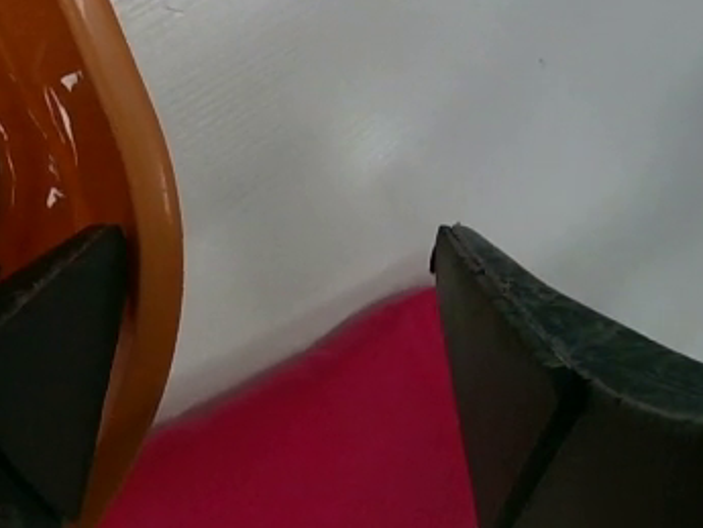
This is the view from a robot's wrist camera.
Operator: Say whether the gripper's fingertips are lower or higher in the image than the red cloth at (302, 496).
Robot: higher
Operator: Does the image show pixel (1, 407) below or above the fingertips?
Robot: below
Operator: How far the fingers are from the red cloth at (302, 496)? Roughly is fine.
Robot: approx. 19 centimeters
